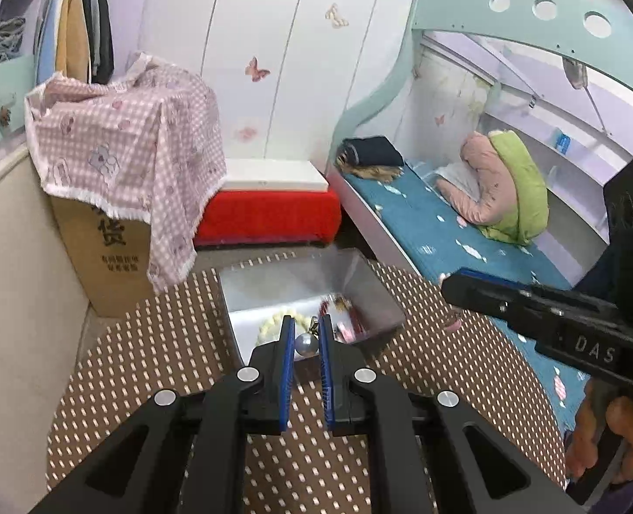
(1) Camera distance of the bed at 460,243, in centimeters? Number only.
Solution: 110.7
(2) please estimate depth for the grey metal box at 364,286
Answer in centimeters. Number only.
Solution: 27.4
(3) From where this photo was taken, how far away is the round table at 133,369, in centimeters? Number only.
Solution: 18.9
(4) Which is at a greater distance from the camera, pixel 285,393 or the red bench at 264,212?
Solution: red bench at 264,212
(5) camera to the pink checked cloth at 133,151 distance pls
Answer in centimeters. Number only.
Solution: 50.6
